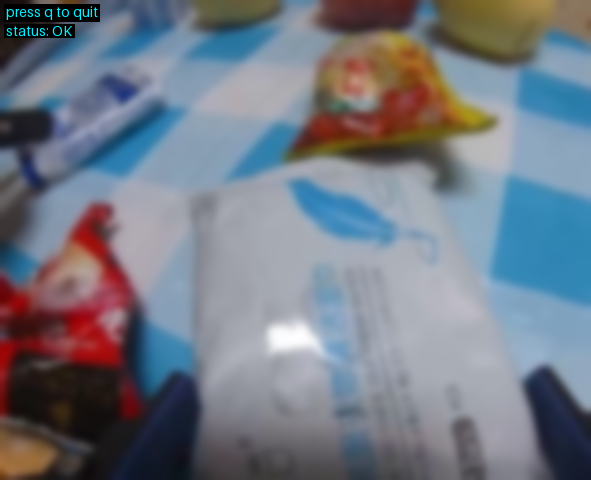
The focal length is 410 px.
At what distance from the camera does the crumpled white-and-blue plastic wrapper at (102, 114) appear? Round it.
Its depth is about 0.20 m.

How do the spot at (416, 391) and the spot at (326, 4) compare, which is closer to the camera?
The spot at (416, 391), by the look of it.

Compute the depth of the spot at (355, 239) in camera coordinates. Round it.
0.12 m, roughly.

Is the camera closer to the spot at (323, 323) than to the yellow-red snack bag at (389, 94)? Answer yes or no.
Yes

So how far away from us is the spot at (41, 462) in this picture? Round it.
I'd say 0.10 m.

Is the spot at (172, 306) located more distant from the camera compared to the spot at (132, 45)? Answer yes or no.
No

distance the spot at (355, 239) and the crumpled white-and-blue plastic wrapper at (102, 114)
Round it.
They're about 0.16 m apart.

